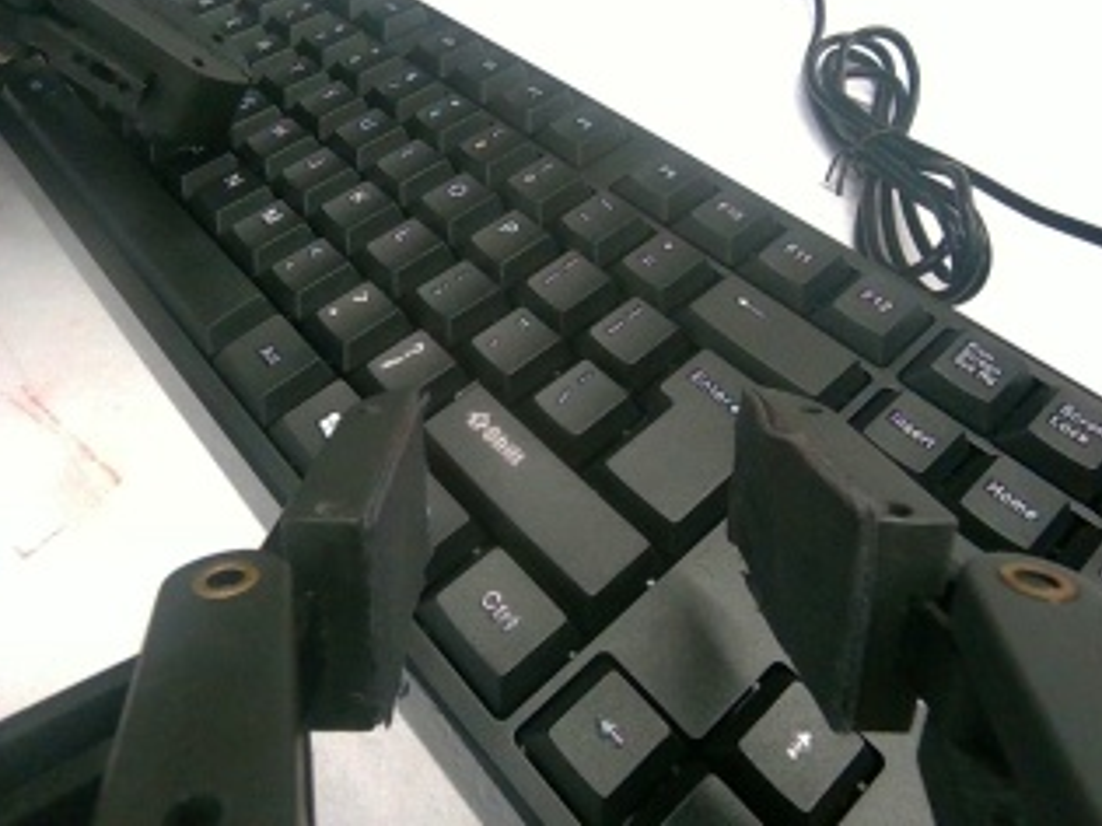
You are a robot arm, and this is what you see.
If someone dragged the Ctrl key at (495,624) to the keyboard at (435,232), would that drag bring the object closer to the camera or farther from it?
Farther.
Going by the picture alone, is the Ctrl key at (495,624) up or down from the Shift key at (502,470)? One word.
Down.
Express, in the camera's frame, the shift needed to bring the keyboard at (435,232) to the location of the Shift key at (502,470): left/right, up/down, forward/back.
Right 1.6 cm; down 5.2 cm; back 4.2 cm.
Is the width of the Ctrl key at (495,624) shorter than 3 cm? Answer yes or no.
Yes.
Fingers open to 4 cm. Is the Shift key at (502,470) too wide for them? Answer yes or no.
No.
